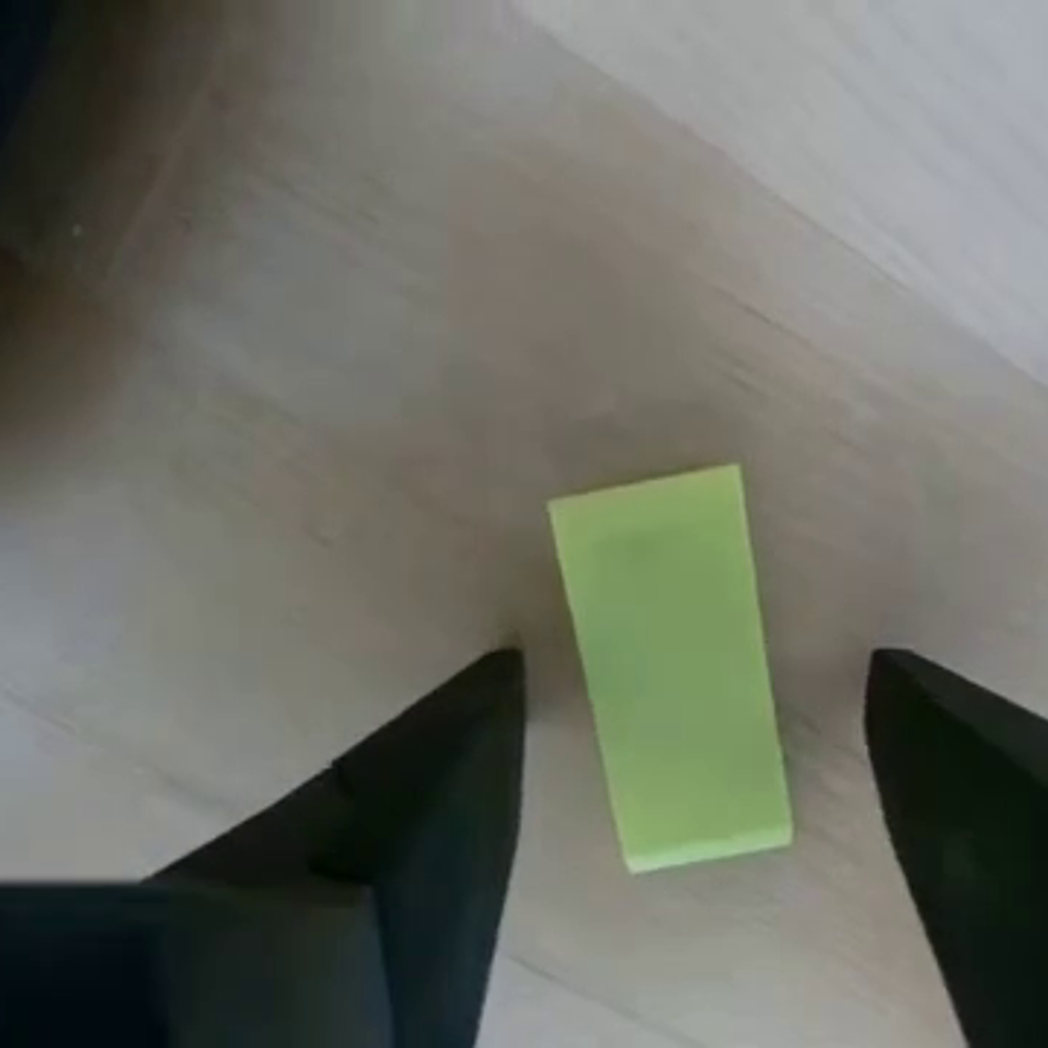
The width across the small yellow-green eraser at (650,537) works out to 2.1 centimetres.
